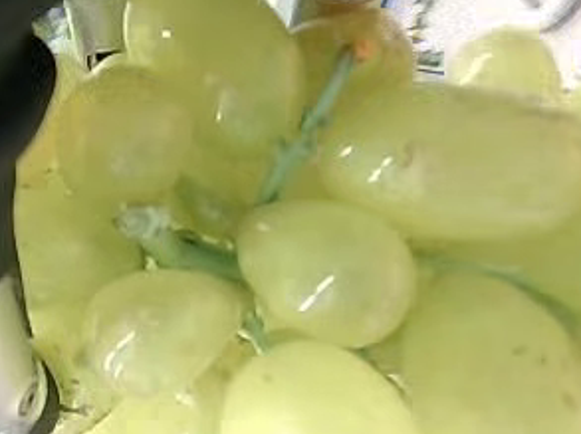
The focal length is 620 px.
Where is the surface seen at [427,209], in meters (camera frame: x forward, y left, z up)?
(0.099, -0.019, 0.001)

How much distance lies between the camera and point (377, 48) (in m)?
0.112

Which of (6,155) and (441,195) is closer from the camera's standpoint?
(6,155)

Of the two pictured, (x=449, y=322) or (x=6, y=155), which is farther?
(x=449, y=322)

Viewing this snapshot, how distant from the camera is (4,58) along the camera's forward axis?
59mm

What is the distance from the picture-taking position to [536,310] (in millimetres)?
102

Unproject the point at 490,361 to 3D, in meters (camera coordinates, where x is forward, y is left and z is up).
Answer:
(0.096, -0.027, -0.021)

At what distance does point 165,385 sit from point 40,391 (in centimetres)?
2.0

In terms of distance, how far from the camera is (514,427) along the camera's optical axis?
0.093m

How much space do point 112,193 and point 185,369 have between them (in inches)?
1.24

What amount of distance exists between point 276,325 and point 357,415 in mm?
19

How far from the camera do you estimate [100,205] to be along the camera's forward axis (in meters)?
0.103

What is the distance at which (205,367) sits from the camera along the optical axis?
0.101 meters

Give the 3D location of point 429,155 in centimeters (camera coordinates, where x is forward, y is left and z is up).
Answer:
(9.7, -1.8, 0.8)

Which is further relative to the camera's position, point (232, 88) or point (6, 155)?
point (232, 88)

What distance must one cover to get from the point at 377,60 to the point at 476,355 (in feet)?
0.159

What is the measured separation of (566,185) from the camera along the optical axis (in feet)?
0.323

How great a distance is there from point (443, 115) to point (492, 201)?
0.045 feet

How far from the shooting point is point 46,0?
0.193 feet

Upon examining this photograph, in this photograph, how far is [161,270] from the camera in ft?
0.329
